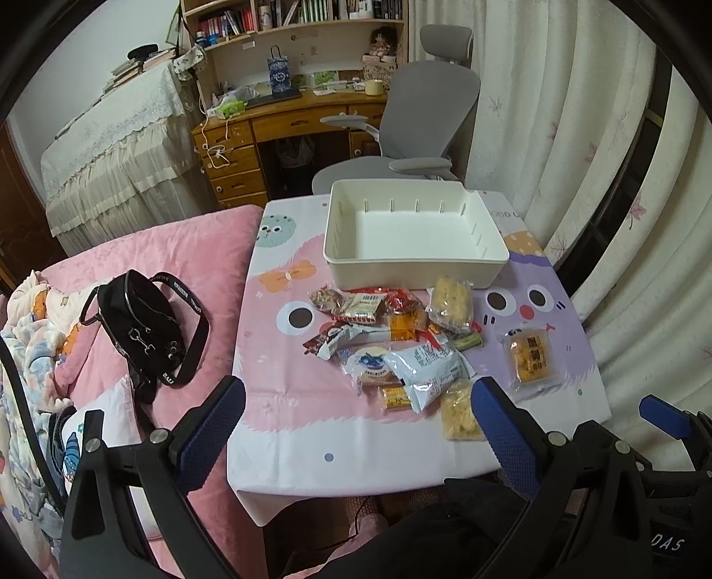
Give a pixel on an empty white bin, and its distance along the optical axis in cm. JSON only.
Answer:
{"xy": [413, 233], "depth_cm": 56.6}

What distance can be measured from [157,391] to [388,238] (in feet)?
2.121

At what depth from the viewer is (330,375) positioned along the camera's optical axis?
0.403 meters

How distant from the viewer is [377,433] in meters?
0.349

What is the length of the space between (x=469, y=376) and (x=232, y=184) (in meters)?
1.522

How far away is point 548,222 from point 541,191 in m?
0.074

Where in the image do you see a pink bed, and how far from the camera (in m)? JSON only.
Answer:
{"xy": [177, 258], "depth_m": 0.746}

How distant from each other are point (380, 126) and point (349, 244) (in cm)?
85.1

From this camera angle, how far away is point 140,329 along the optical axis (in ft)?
1.518

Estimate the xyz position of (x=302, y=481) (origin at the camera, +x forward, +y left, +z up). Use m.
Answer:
(0.312, 0.071, -0.244)

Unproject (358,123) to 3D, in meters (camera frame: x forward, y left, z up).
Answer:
(1.043, -0.020, 0.802)

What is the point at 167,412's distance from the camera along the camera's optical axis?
19.09 inches

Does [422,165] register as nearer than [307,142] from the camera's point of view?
Yes

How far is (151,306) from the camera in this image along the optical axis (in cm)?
53.7

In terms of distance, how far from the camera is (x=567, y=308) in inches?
17.36

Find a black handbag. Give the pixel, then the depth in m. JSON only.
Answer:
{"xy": [143, 325], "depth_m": 0.465}

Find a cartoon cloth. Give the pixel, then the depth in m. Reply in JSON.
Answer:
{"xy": [285, 413], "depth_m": 0.370}

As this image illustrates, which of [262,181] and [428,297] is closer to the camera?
[428,297]

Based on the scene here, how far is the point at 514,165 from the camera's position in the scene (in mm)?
605

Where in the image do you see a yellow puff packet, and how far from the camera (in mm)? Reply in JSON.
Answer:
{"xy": [458, 412], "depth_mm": 335}

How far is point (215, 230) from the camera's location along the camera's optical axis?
2.623ft

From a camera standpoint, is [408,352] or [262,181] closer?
[408,352]

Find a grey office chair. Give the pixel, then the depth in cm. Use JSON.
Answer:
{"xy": [422, 116], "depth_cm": 84.1}
